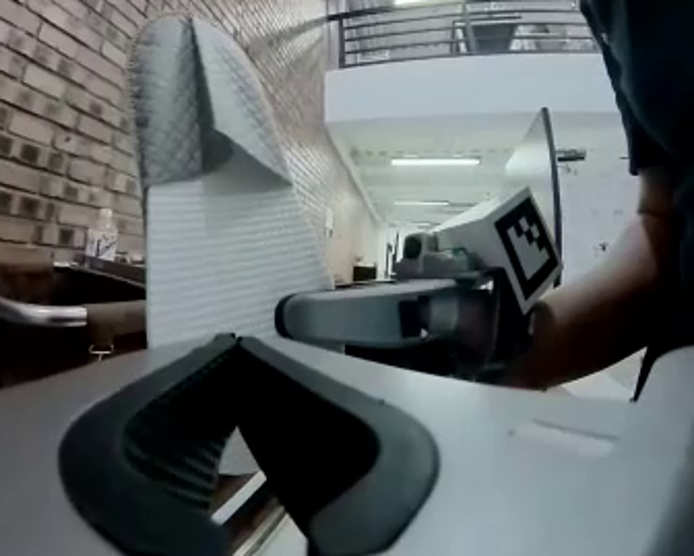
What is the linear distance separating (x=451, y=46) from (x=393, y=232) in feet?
11.28

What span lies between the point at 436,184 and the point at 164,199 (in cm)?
552.2

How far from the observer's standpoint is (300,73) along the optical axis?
2.16 meters

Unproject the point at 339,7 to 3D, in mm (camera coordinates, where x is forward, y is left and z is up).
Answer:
(3228, -172, 3492)

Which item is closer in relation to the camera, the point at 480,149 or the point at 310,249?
the point at 310,249

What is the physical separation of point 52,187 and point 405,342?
0.79 metres

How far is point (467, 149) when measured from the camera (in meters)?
3.81

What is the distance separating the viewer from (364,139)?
3.52m

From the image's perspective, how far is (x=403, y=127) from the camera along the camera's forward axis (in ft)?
10.24

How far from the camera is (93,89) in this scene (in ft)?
1.71

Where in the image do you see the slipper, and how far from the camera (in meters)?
[197, 203], 0.145 meters

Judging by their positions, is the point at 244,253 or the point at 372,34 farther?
the point at 372,34

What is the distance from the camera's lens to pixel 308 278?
0.19 m

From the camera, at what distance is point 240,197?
0.16 metres

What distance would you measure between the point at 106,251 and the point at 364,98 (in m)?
2.99

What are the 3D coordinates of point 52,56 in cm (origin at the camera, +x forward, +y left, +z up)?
(37.5, 65.6, 49.0)

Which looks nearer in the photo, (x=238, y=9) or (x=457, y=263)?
(x=457, y=263)

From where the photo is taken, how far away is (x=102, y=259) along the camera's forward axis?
567 mm
